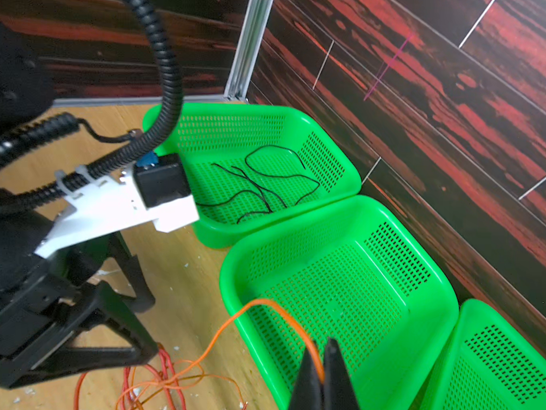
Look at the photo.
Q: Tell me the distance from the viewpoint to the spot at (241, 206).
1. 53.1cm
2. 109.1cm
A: 1. 53.1cm
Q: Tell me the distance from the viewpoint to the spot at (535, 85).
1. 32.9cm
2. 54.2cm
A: 1. 32.9cm
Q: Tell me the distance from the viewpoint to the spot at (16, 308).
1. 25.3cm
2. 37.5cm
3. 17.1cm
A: 3. 17.1cm
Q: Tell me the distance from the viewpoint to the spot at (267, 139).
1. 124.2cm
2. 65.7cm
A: 2. 65.7cm
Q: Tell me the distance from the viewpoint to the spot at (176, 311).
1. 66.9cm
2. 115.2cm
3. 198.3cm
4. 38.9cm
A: 4. 38.9cm
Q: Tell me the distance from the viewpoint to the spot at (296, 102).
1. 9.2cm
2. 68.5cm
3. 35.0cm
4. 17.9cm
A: 2. 68.5cm
